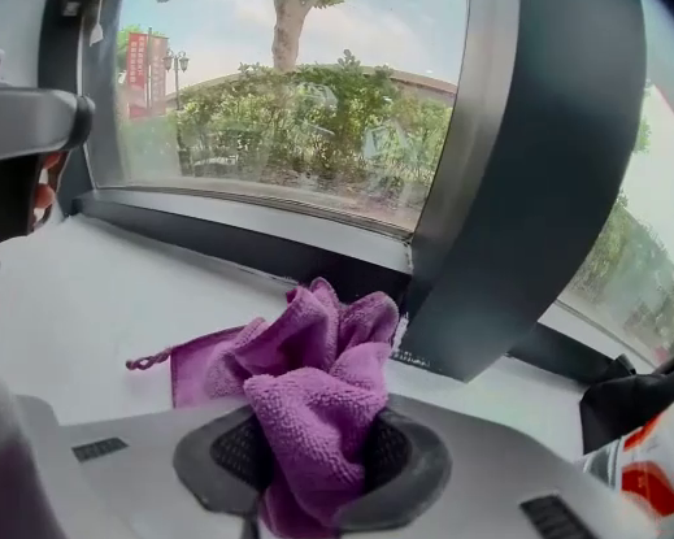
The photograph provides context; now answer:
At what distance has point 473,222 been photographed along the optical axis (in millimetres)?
80

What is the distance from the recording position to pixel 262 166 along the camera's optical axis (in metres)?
0.23

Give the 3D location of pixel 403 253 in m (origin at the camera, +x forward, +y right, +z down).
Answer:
(0.177, 0.060, -0.014)

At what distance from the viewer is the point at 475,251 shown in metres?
0.08

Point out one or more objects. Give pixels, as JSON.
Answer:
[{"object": "cloth", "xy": [317, 396]}]

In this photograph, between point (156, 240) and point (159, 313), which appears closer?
point (159, 313)

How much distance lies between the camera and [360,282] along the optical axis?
16.6 centimetres

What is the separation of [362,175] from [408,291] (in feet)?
0.45

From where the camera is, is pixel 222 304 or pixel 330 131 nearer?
pixel 222 304

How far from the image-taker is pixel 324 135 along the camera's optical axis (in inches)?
7.68

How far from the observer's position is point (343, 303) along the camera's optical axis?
0.597 ft

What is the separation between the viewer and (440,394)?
12.2 centimetres

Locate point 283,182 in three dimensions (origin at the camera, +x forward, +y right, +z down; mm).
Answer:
(233, -65, -111)

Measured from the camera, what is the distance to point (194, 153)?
242 millimetres

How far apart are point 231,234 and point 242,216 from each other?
0.095ft

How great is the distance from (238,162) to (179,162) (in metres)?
0.14

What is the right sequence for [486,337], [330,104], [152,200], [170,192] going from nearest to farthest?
1. [486,337]
2. [330,104]
3. [152,200]
4. [170,192]

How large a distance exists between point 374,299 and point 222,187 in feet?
0.91
